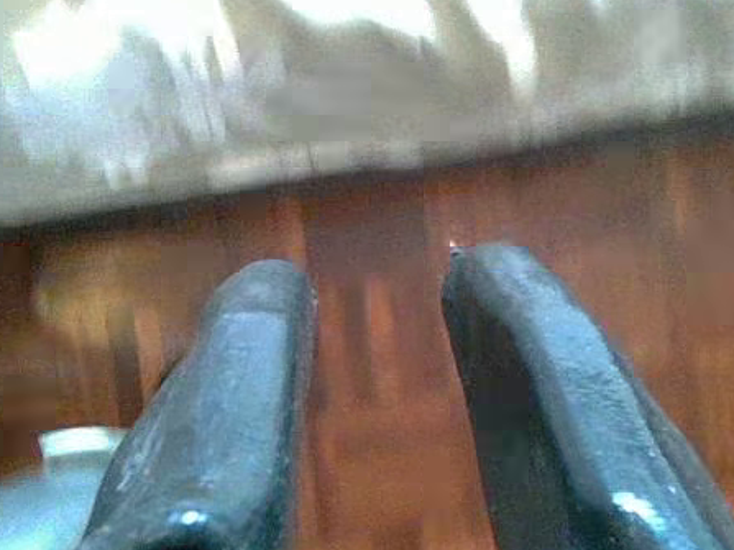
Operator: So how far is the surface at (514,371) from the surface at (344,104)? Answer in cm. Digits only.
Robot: 34.0
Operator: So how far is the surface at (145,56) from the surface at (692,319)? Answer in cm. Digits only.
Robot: 67.2
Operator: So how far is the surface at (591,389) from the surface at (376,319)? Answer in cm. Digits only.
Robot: 64.1
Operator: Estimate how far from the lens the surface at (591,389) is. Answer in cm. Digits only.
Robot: 6.3
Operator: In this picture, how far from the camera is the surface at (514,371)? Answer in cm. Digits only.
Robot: 7.2
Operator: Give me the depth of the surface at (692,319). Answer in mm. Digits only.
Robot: 756
